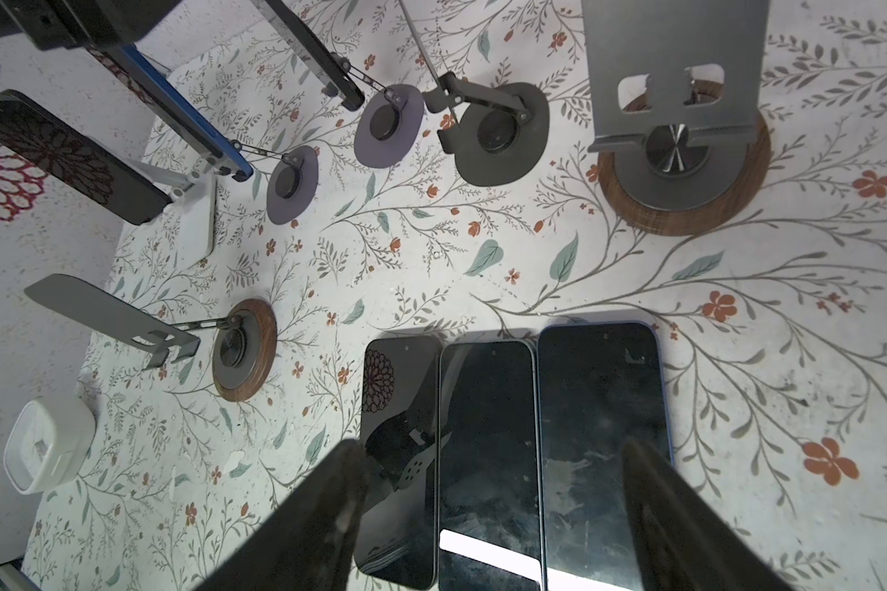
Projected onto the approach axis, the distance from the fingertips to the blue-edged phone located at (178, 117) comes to 9.9 inches.
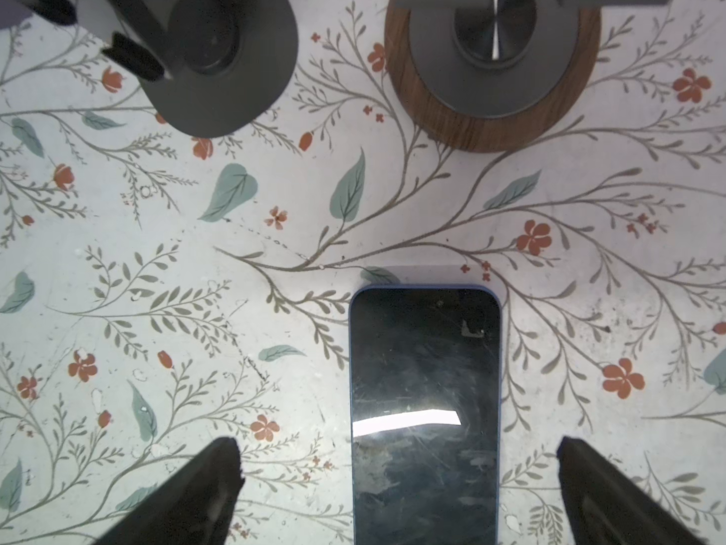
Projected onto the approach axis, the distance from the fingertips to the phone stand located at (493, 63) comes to 4.1 inches.
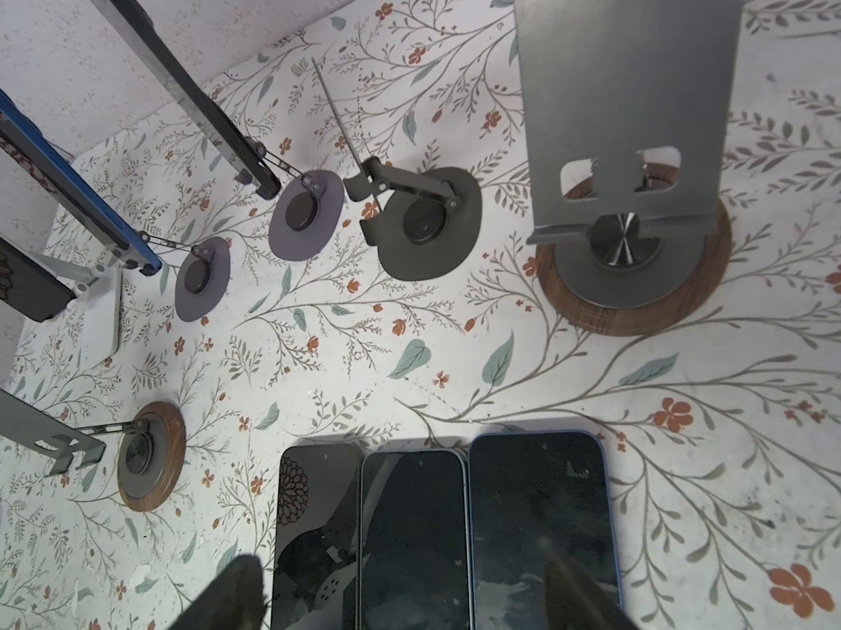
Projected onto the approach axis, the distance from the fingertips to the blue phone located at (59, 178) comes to 9.7 inches.
